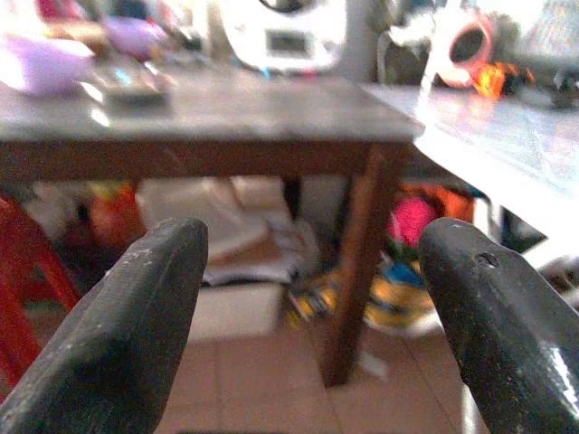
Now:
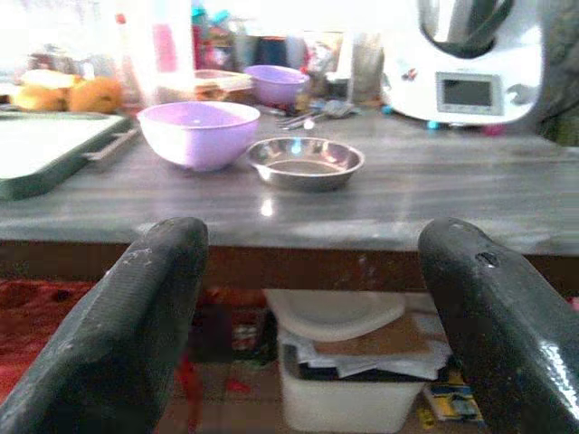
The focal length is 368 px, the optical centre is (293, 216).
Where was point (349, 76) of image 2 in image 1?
[205, 34]
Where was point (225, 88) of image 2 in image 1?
[74, 33]
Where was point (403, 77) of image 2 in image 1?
[236, 28]
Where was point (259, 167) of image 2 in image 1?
[83, 87]
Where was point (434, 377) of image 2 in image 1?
[290, 280]
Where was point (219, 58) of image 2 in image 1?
[79, 10]
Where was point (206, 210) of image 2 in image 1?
[37, 115]
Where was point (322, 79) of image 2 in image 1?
[180, 36]
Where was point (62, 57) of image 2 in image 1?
out of view
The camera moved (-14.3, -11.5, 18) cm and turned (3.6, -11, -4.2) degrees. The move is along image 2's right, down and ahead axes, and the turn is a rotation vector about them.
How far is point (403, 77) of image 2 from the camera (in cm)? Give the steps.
In image 1: (236, 28)
Lens distortion: small
With the camera's turn undone = (236, 28) rotated by (-3.6, 11, 4.2) degrees = (320, 57)
Disparity in x = 320 - 403 = -83 px
Pixels from centre = 320 - 293 = 27 px
Depth = (focal length · move right - pixels from centre · move ahead) / disparity = (368 · (-14.3) - 27 · 18) / (-83) = (-5262.4 - 486) / (-83) = -5748.4 / (-83) = 69.3 cm
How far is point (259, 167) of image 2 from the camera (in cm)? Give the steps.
In image 1: (83, 87)
Lens distortion: small
With the camera's turn undone = (83, 87) rotated by (-3.6, 11, 4.2) degrees = (179, 111)
Disparity in x = 179 - 259 = -80 px
Pixels from centre = 179 - 293 = -114 px
Depth = (focal length · move right - pixels from centre · move ahead) / disparity = (368 · (-14.3) - (-114) · 18) / (-80) = (-5262.4 - (-2052)) / (-80) = -3210.4 / (-80) = 40.1 cm
